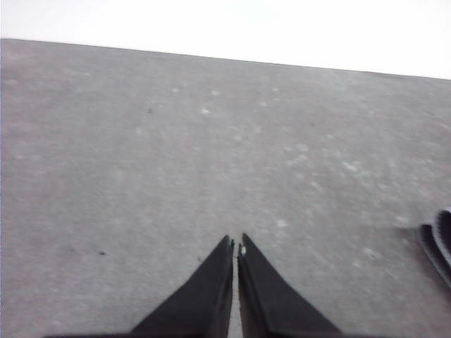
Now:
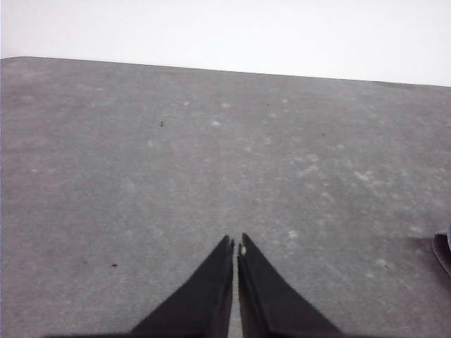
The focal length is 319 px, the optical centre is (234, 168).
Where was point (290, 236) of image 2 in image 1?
[279, 225]
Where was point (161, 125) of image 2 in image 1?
[150, 112]
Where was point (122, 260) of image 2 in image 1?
[111, 248]
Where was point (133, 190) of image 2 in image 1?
[121, 178]
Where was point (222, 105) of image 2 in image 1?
[212, 92]
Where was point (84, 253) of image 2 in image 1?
[71, 241]
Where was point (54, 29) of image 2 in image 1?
[39, 11]
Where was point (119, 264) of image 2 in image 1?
[107, 252]
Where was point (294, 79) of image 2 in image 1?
[285, 68]
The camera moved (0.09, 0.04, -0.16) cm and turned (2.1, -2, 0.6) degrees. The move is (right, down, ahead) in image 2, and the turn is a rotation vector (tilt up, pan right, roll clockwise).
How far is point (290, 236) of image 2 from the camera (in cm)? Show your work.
Match in image 1: (279, 225)
Lens distortion: small
Without the rotation = (279, 225) rotated by (-2.1, 2, -0.6) degrees = (291, 237)
Parallax in x = 291 - 290 = 1 px, too small to triangulate
Depth by eye ~ 29.3 cm
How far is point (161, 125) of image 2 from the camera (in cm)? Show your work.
Match in image 1: (150, 112)
Lens distortion: small
Without the rotation = (150, 112) rotated by (-2.1, 2, -0.6) degrees = (162, 125)
Parallax in x = 162 - 161 = 1 px, too small to triangulate
Depth by eye ~ 45.7 cm
